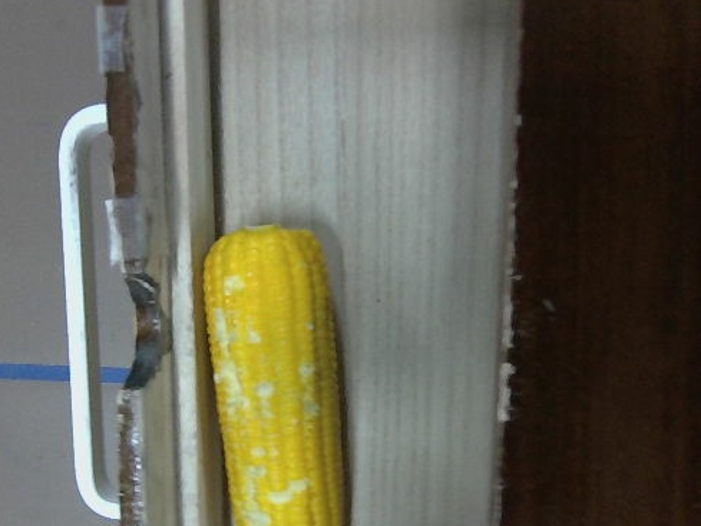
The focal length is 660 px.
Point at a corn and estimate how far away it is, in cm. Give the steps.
Pixel: (267, 287)
Endpoints: (225, 449), (339, 438)
Apparent size = sqrt((339 - 225)^2 + (449 - 438)^2) = 115 px
Real size: about 4.6 cm
Depth = focal length * real size / apparent size = 660 * 4.6 / 115 = 26.4 cm
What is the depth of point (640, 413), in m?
0.209
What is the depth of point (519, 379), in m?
0.208
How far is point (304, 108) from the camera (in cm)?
27.9
